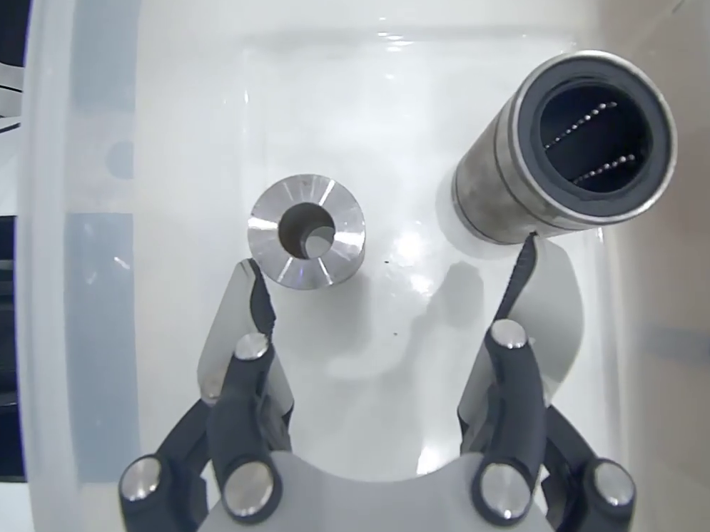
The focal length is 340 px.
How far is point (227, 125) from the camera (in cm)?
16.2
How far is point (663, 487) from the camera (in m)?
0.132
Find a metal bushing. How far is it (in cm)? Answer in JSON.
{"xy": [579, 150], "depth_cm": 11.3}
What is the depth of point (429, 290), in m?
0.162
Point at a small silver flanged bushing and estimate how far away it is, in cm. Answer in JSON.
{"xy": [307, 225], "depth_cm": 11.9}
